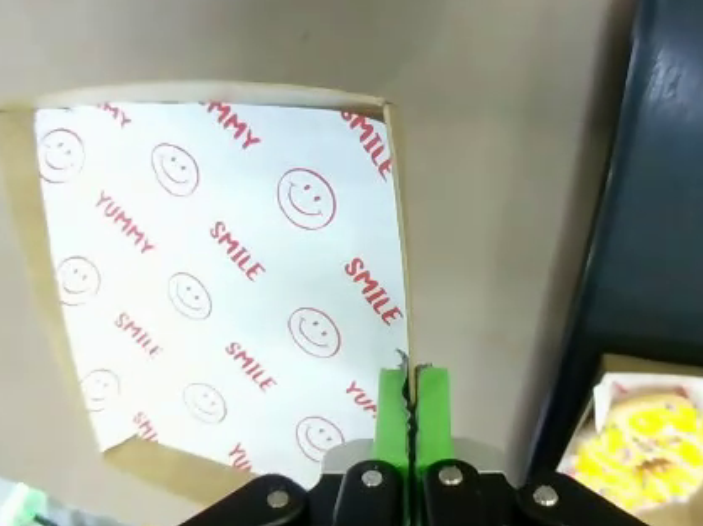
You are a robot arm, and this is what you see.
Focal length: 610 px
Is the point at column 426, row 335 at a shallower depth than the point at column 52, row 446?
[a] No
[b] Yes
b
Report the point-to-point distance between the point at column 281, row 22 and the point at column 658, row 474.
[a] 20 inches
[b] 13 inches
b
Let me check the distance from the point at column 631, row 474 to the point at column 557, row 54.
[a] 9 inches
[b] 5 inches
a
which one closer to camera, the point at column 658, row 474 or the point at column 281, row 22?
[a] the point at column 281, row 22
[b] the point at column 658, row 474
a
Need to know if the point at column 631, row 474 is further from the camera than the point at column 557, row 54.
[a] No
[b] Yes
b
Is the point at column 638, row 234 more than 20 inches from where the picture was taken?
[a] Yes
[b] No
b
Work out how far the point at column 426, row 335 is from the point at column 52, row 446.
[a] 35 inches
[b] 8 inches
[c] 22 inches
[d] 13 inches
d
